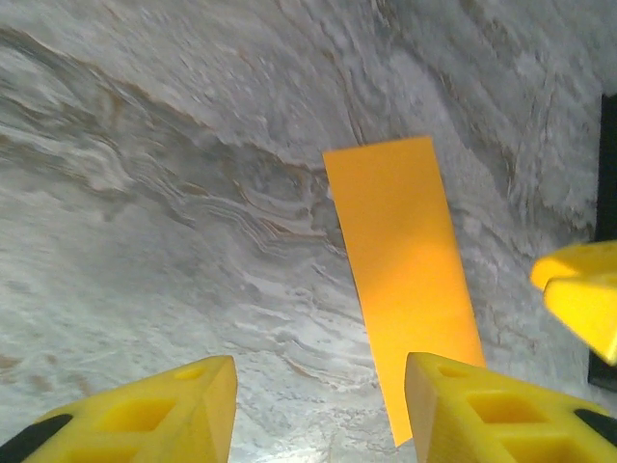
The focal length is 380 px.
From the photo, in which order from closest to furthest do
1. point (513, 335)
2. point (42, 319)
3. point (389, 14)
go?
point (42, 319) → point (389, 14) → point (513, 335)

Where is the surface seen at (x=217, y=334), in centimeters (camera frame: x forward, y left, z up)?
(19.4, 4.9, -5.2)

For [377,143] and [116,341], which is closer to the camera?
[116,341]

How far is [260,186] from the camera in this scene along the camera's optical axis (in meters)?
0.216

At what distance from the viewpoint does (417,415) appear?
84mm

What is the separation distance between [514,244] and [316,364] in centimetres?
22.5

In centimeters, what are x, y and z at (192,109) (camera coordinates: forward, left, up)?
(20.0, 6.4, 6.5)

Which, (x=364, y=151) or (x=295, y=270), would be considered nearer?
(x=295, y=270)

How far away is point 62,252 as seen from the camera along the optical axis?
16.3 cm

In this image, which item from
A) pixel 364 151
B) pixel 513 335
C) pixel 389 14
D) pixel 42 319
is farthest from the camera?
pixel 513 335

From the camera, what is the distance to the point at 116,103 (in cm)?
18.1

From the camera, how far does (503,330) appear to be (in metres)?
0.319

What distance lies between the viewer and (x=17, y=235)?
155 millimetres

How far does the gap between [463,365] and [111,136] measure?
0.579ft

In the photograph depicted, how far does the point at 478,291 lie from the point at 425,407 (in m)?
0.255

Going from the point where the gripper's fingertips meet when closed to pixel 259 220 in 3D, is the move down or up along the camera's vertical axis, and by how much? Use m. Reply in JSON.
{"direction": "up", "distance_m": 0.042}

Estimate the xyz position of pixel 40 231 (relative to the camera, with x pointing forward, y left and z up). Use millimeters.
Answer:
(160, 116, 0)

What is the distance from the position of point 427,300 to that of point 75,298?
219 millimetres

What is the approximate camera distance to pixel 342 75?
25.7 cm

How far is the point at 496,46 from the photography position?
362 millimetres

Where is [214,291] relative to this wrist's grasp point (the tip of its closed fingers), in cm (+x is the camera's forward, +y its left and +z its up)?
(10.3, 5.2, 0.4)

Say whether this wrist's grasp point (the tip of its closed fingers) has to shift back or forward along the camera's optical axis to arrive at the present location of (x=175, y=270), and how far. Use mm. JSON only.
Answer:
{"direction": "forward", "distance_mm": 94}

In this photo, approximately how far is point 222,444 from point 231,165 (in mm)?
153

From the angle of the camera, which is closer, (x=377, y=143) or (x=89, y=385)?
(x=89, y=385)

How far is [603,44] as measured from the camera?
1.625 ft

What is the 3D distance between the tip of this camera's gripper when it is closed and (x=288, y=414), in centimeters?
13.5

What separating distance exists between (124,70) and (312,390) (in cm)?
19.7
